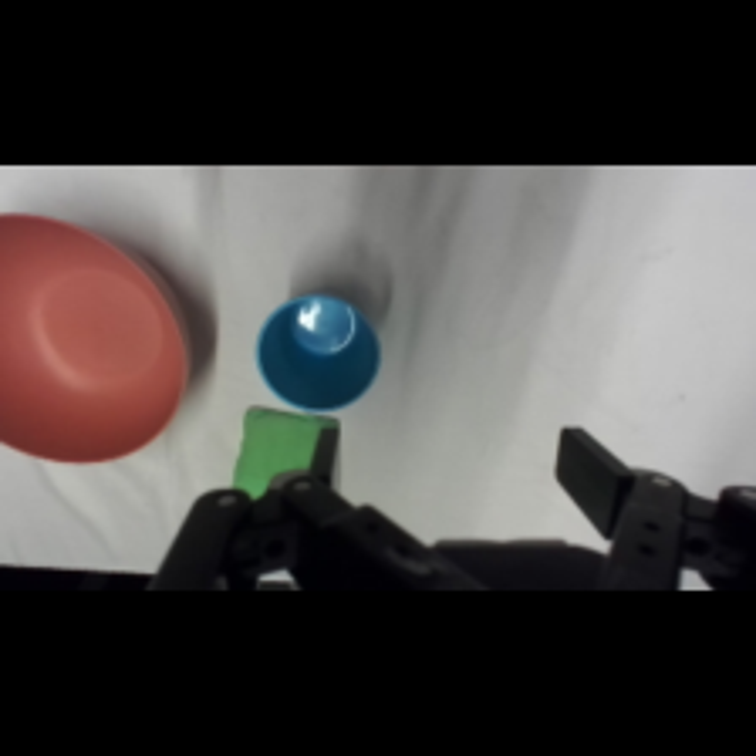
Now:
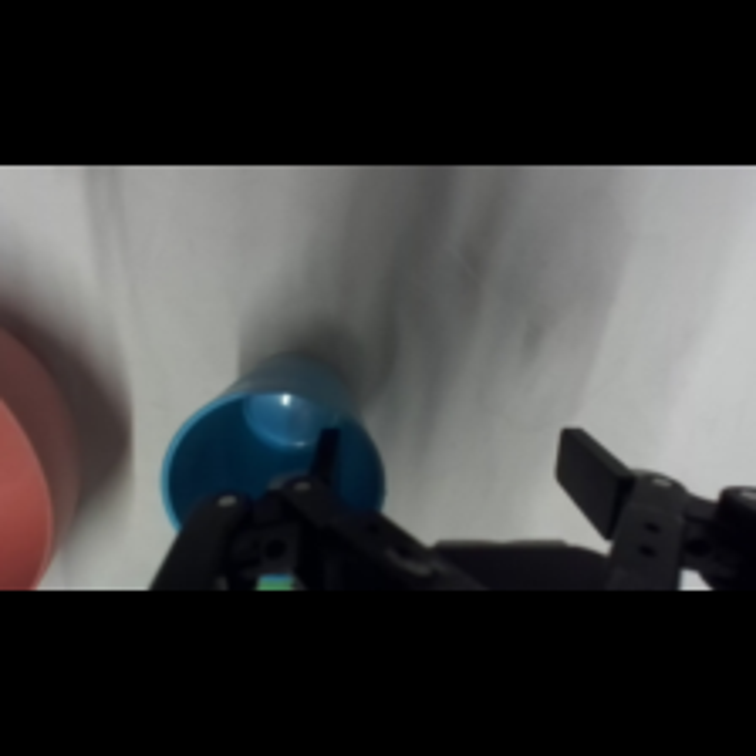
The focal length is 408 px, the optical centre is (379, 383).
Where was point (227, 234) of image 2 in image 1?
[285, 206]
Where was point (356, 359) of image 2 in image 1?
[366, 292]
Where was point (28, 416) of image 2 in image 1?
[175, 313]
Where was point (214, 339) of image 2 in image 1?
[274, 275]
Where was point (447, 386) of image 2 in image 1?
[427, 312]
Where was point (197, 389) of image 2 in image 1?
[261, 310]
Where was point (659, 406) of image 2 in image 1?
[575, 331]
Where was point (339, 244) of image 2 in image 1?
[357, 213]
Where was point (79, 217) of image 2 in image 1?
[193, 194]
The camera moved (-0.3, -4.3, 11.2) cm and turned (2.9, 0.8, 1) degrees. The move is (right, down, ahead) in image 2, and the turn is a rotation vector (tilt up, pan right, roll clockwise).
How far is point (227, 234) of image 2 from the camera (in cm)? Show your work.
Match in image 1: (285, 206)
Lens distortion: small
With the camera's turn undone = (285, 206) rotated by (-2.9, -0.8, -1) degrees = (278, 231)
Disparity in x = 278 - 227 = 51 px
Pixels from centre = 278 - 379 = -101 px
Depth = (focal length * move right - pixels from centre * move ahead) / disparity = (408 * (-0.3) - (-101) * 11.2) / 51 = (-122.4 - (-1131.2)) / 51 = 1008.8 / 51 = 19.8 cm
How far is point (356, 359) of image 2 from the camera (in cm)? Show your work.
Match in image 1: (366, 292)
Lens distortion: small
With the camera's turn undone = (366, 292) rotated by (-2.9, -0.8, -1) degrees = (359, 314)
Disparity in y = 314 - 359 = -45 px
Pixels from centre = 314 - 383 = -69 px
Depth = (focal length * move down - pixels from centre * move ahead) / disparity = (408 * (-4.3) - (-69) * 11.2) / (-45) = (-1754.4 - (-772.8)) / (-45) = -981.6 / (-45) = 21.8 cm
